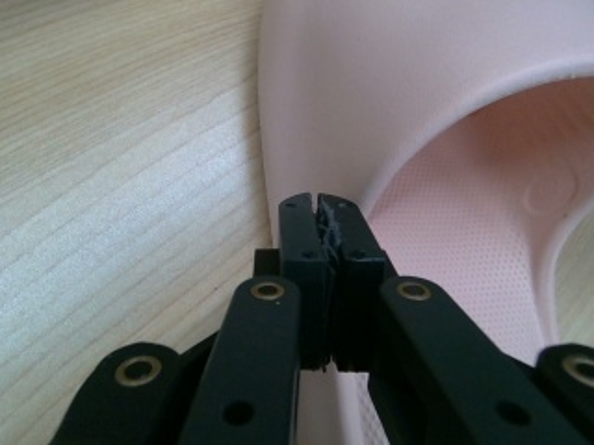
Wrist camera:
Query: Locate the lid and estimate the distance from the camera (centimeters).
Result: I can't spot any lid.
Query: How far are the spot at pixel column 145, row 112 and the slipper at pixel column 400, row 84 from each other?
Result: 8.7 centimetres
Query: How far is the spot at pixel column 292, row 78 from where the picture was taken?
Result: 12.7 centimetres
